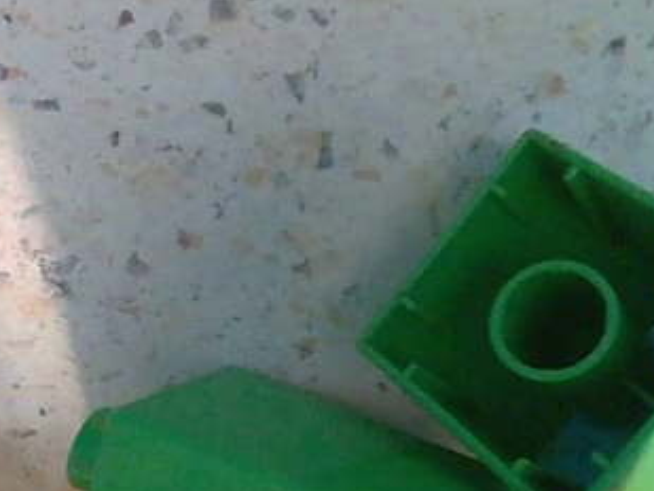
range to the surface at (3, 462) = 10.5 cm.
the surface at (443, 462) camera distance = 9.3 cm.
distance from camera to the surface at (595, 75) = 10.7 cm.
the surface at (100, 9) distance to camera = 10.1 cm.
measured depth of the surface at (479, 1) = 10.5 cm.
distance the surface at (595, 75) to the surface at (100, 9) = 6.1 cm.
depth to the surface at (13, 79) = 10.1 cm.
